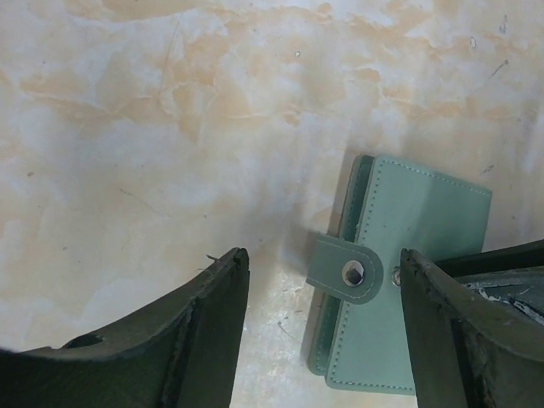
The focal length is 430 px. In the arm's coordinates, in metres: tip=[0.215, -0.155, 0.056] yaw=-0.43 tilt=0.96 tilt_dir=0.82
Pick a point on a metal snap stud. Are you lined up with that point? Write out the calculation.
Metal snap stud: at (352, 268)
Spot straight below the gripper: (279, 248)
Error right in the image ≈ 0.018 m
Error up in the image ≈ -0.006 m
Image right, in the arm's axes = (cos(yaw), sin(yaw)) = (cos(-0.43), sin(-0.43)) = (0.909, -0.417)
Image up, in the arm's axes = (-sin(yaw), cos(yaw)) = (0.417, 0.909)
Move = error right · image right + error up · image up = 0.018 · (0.909, -0.417) + (-0.006) · (0.417, 0.909) = (0.014, -0.013) m
Target = tip + move = (0.215, -0.155) + (0.014, -0.013) = (0.229, -0.168) m
Distance to move = √(0.014² + (-0.013)²) = 0.019 m
Lined up (within 0.02 m)? 0.019 < 0.02, so yes
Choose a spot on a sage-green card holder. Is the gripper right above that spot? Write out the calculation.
Sage-green card holder: at (414, 208)
Spot straight below the gripper: (279, 248)
Error right in the image ≈ 0.058 m
Error up in the image ≈ 0.018 m
Image right, in the arm's axes = (cos(yaw), sin(yaw)) = (cos(-0.43), sin(-0.43)) = (0.909, -0.417)
Image up, in the arm's axes = (-sin(yaw), cos(yaw)) = (0.417, 0.909)
Move = error right · image right + error up · image up = 0.058 · (0.909, -0.417) + 0.018 · (0.417, 0.909) = (0.060, -0.008) m
Target = tip + move = (0.215, -0.155) + (0.060, -0.008) = (0.275, -0.163) m
Distance to move = √(0.060² + (-0.008)²) = 0.061 m
Lined up (within 0.02 m)? 0.061 ≥ 0.02, so no
